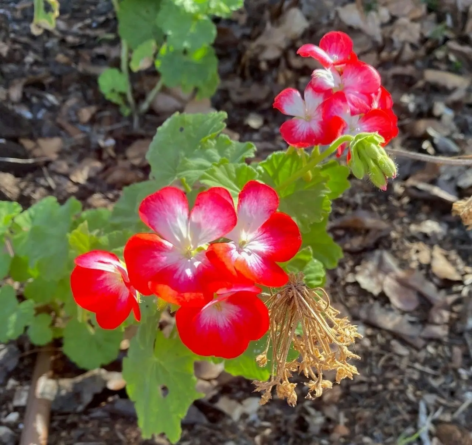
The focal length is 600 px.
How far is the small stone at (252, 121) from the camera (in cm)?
61.9
